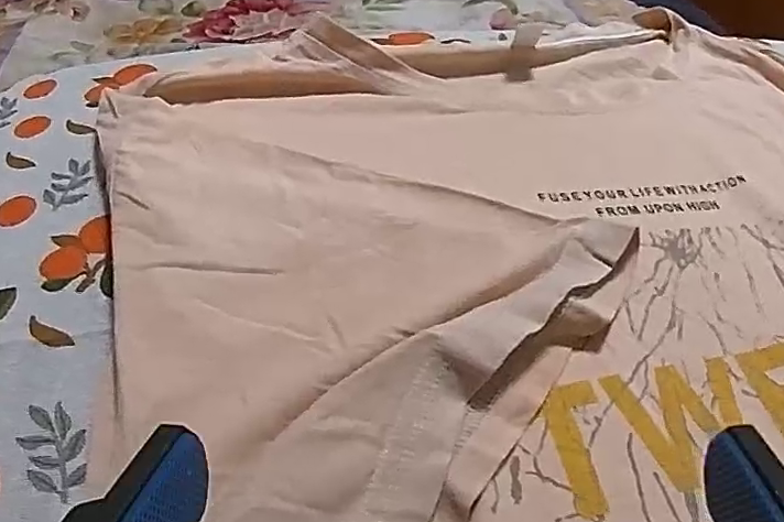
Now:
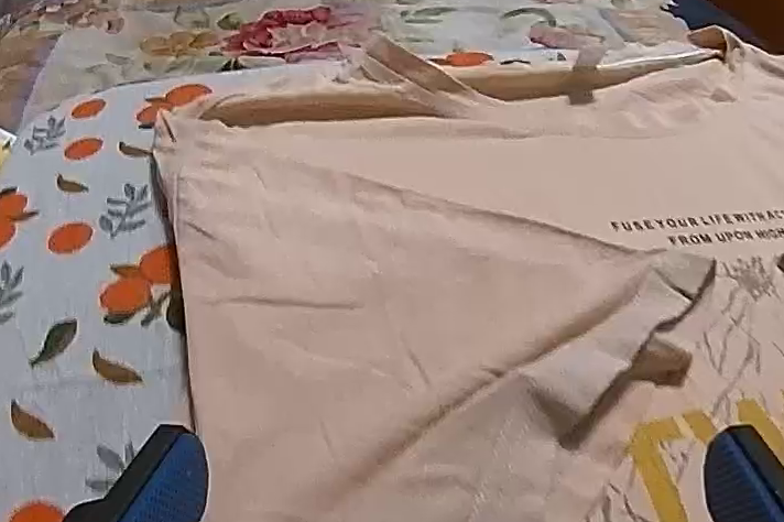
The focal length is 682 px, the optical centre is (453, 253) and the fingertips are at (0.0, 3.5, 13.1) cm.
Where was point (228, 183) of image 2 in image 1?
[164, 156]
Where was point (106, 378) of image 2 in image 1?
[41, 341]
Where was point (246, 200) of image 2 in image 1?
[180, 173]
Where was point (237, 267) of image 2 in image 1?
[167, 234]
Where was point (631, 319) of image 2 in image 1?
[547, 284]
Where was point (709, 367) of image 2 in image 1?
[629, 333]
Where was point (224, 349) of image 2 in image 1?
[148, 312]
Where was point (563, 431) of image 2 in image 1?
[471, 390]
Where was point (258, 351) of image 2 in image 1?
[180, 314]
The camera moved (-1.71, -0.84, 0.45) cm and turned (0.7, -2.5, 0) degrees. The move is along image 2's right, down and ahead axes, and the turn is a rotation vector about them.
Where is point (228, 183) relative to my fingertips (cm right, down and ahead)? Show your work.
Match in image 1: (164, 156)
Lens distortion: too large to triangulate
Depth by eye ~ 25.6 cm
Right of the camera ~ -8.8 cm
Down from the camera ~ -2.8 cm
From the fingertips = (right, down, depth) - fingertips = (-8.8, -2.8, 25.6) - (0.0, 3.5, 13.1) = (-8.8, -6.3, 12.5) cm
Between the fingers? no
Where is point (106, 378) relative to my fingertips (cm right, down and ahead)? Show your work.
Match in image 1: (41, 341)
Lens distortion: significant, but it mostly cancels in the depth
Corrected for the turn = (41, 341) rotated by (-0.7, 2.5, 0) degrees = (80, 347)
Disparity in y = 347 - 378 = -31 px
Pixels from centre = 347 - 253 = 94 px
Depth = (focal length * move down - pixels from centre * move ahead) / disparity = (682 * (-0.84) - 94 * 0.45) / (-31) = (-572.88 - 42.3) / (-31) = -615.18 / (-31) = 19.8 cm
Right of the camera ~ -11.3 cm
Down from the camera ~ 4.0 cm
From the fingertips = (right, down, depth) - fingertips = (-11.3, 4.0, 19.8) - (0.0, 3.5, 13.1) = (-11.3, 0.5, 6.7) cm
Between the fingers? no
